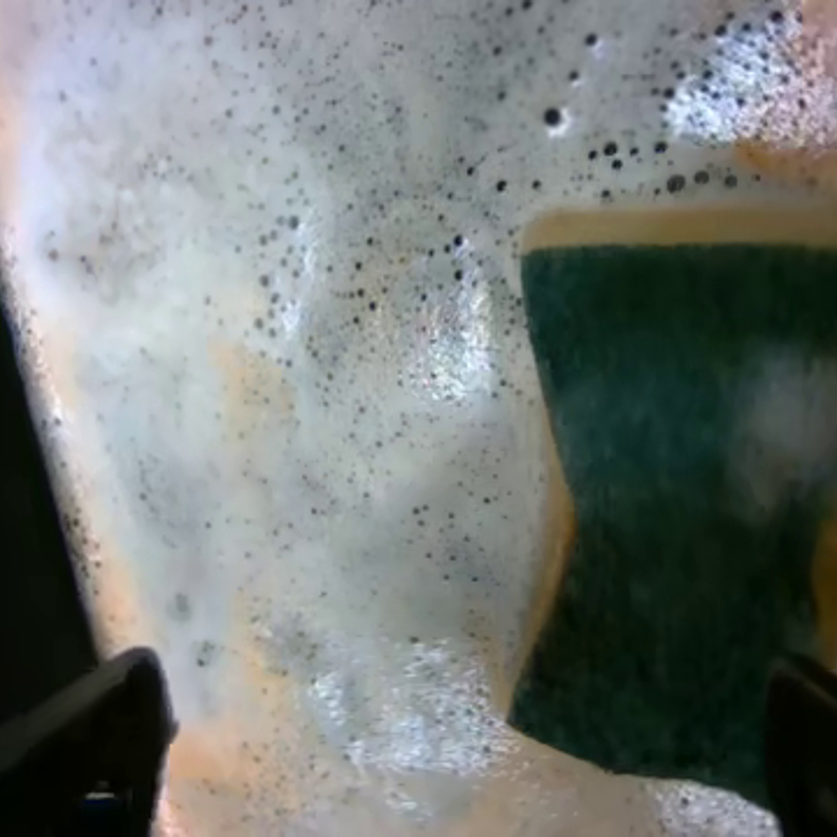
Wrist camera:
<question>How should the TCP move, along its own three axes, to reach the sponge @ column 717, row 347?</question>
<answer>Right by 1.4 in; up by 1.4 in; forward by 1.1 in</answer>
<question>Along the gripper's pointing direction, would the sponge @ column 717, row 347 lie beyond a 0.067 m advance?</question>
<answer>No</answer>
